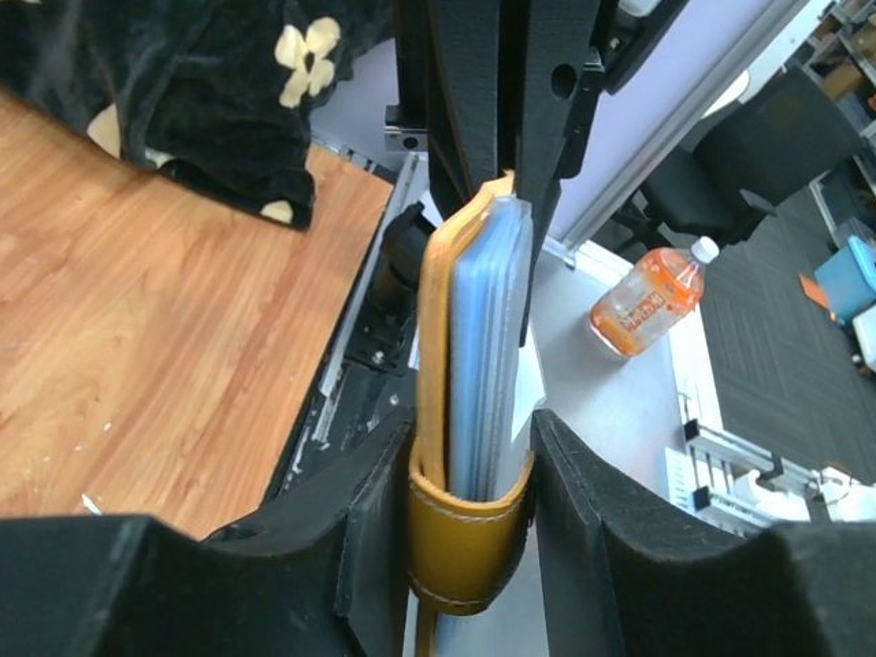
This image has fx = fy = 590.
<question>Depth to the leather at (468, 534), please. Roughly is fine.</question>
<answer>Around 12 centimetres.</answer>
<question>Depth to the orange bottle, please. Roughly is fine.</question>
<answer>Around 79 centimetres.</answer>
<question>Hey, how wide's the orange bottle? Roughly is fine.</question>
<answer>About 9 centimetres, judging by the image.</answer>
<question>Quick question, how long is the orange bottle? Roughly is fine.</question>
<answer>About 20 centimetres.</answer>
